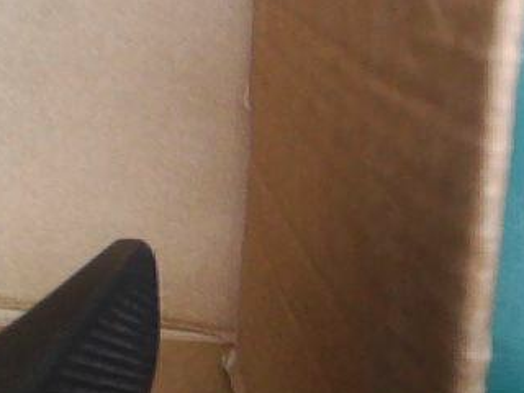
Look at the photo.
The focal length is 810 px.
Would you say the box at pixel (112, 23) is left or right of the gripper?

left

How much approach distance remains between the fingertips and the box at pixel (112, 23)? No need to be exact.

7 centimetres

